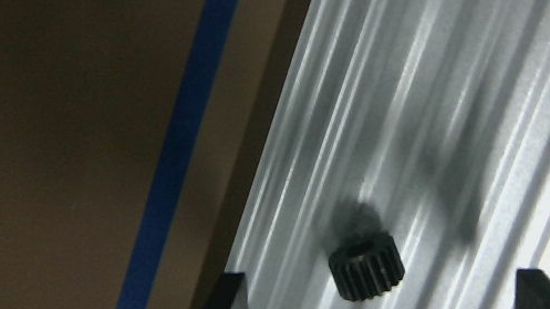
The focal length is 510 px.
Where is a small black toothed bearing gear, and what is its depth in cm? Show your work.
Position in the image: (366, 267)
Edges: (334, 280), (398, 256)
Span in the image = sqrt((398 - 334)^2 + (280 - 256)^2) = 68 px
Actual span: about 2.1 cm
Depth = focal length * actual span / span in the image = 510 * 2.1 / 68 = 15.8 cm
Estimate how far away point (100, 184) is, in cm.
17.0
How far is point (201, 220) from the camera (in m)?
0.171
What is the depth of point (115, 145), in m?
0.168
